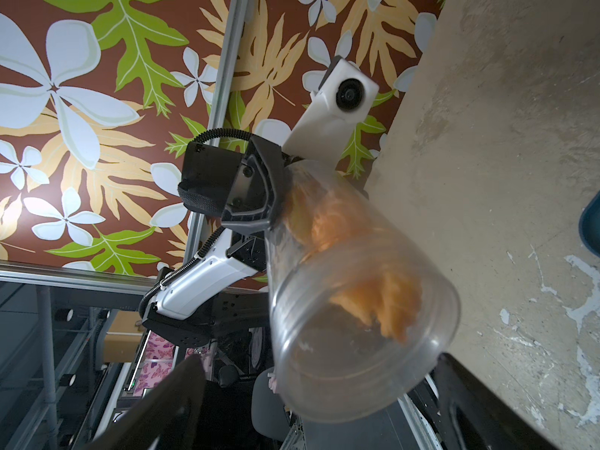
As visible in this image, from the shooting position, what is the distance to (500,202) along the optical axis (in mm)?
339

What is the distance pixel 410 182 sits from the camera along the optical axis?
523 millimetres

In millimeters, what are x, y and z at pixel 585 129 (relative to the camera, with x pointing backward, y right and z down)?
(-265, 327, -102)

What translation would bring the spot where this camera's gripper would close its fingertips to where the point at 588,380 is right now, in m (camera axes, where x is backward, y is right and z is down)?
(-0.135, 0.278, 0.093)

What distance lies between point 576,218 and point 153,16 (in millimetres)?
726

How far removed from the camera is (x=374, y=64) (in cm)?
60.9

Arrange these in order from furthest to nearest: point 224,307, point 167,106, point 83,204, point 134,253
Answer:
1. point 134,253
2. point 83,204
3. point 167,106
4. point 224,307

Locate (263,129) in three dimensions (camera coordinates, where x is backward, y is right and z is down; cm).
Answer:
(-62.7, -8.7, -21.7)

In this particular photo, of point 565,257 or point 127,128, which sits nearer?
point 565,257

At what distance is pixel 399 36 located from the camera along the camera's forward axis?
592 millimetres

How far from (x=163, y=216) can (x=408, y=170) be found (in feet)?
1.990

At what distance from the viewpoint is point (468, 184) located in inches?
15.52

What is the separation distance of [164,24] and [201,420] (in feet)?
7.684

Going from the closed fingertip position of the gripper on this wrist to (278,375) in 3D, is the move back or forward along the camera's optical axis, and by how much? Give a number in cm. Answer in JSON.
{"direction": "back", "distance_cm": 1.7}

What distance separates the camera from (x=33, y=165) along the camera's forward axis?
572 millimetres

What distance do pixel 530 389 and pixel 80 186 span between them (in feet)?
2.851

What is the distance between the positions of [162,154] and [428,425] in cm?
71.8

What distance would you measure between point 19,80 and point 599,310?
92.3 cm

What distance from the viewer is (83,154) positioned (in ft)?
1.901

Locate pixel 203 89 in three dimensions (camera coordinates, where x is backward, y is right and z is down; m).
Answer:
(-0.563, -0.207, -0.275)

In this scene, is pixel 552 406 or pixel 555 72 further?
pixel 555 72

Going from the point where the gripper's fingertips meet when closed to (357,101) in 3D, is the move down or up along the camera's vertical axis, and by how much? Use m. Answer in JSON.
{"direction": "up", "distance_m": 0.136}

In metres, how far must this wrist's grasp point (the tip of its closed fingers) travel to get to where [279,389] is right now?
0.020

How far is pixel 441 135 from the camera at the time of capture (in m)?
0.465

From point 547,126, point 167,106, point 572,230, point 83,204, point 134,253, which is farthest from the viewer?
point 134,253

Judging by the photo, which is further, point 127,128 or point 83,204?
point 83,204

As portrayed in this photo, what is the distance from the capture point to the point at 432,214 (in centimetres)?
45.3
